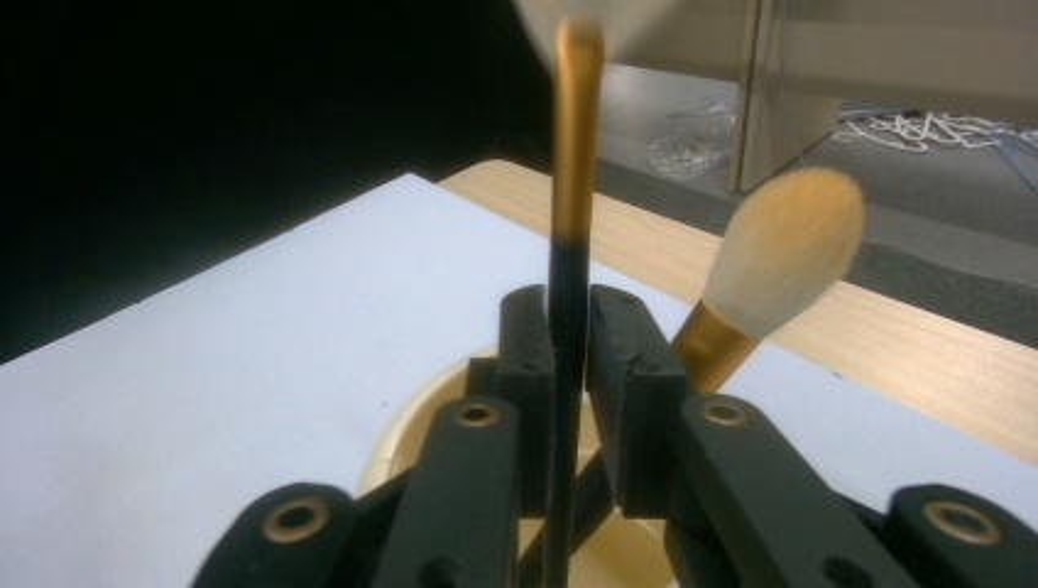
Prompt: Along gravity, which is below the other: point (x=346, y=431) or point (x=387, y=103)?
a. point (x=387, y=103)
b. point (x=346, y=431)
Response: b

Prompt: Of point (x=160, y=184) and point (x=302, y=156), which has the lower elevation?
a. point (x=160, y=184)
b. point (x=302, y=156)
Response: b

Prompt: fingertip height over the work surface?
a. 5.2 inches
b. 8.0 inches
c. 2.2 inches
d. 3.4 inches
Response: a

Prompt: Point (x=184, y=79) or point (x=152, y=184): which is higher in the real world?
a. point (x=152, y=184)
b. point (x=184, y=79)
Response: b

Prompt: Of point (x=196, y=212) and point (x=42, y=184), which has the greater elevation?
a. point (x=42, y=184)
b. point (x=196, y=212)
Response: a

